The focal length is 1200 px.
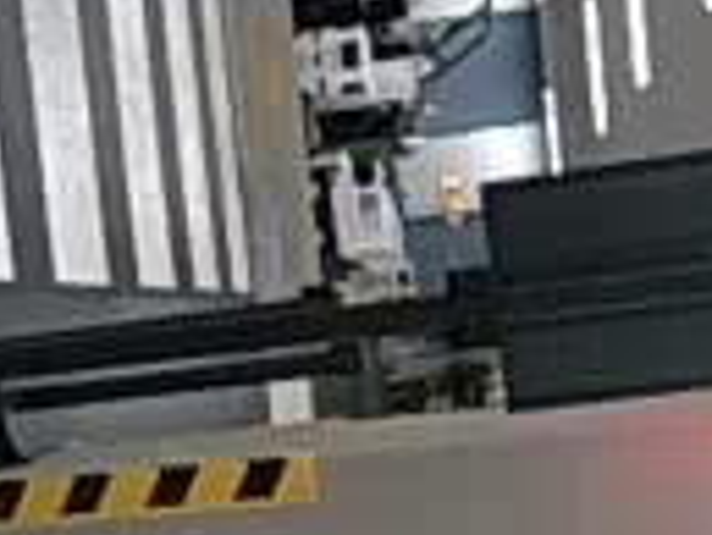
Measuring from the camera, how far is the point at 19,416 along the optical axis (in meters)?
2.964

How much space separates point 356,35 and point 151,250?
5514 mm

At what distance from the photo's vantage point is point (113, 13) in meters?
4.414

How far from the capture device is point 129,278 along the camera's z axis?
4205mm

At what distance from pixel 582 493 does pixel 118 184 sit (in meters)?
2.315

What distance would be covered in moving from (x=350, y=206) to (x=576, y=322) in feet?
25.686

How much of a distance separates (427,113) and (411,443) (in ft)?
26.600

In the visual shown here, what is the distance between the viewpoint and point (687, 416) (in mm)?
2524

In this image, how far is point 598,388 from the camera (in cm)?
178.5

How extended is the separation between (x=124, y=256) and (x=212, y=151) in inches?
76.10

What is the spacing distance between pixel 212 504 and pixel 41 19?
177.3 cm

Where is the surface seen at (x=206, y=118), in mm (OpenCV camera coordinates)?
(-749, -724, 6025)

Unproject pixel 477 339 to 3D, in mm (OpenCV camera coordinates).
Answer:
(169, 105, 1714)

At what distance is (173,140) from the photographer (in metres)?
5.144

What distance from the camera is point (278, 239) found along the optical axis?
7.793m

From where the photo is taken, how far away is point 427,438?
101.09 inches

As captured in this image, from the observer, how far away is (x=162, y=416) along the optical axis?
178.12 inches

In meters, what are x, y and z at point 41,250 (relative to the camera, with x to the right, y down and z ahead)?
(-0.877, -0.042, 3.308)
